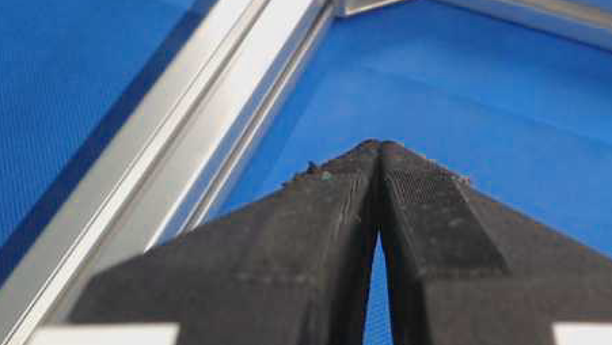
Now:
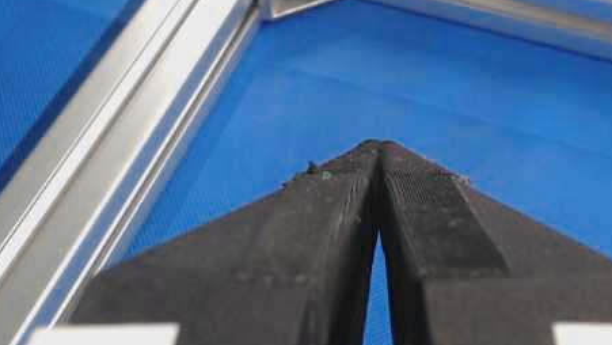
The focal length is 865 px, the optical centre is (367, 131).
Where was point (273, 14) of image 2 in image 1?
[346, 11]
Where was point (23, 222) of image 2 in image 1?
[104, 209]
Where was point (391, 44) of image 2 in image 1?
[461, 45]
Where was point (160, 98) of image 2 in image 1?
[237, 92]
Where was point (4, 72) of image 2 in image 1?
[81, 59]
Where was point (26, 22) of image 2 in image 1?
[102, 10]
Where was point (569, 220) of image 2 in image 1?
out of view
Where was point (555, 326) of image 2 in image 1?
on the gripper
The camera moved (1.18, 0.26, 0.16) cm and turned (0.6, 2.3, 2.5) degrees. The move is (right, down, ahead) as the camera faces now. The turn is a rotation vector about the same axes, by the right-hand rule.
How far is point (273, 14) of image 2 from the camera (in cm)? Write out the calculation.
Same point in image 1: (346, 11)
Lens distortion: small
Without the rotation = (346, 11) rotated by (-0.6, -2.3, -2.5) degrees = (306, 22)
Disparity in x = 306 - 273 = 33 px
Pixels from centre = 306 - 367 = -61 px
Depth = (focal length * move right - pixels from centre * move ahead) / disparity = (865 * 1.18 - (-61) * 0.16) / 33 = (1020.7 - (-9.76)) / 33 = 1030.46 / 33 = 31.2 cm
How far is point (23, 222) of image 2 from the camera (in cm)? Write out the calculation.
Same point in image 1: (104, 209)
Lens distortion: small
Without the rotation = (104, 209) rotated by (-0.6, -2.3, -2.5) degrees = (69, 232)
Disparity in x = 69 - 23 = 46 px
Pixels from centre = 69 - 367 = -298 px
Depth = (focal length * move right - pixels from centre * move ahead) / disparity = (865 * 1.18 - (-298) * 0.16) / 46 = (1020.7 - (-47.68)) / 46 = 1068.38 / 46 = 23.2 cm
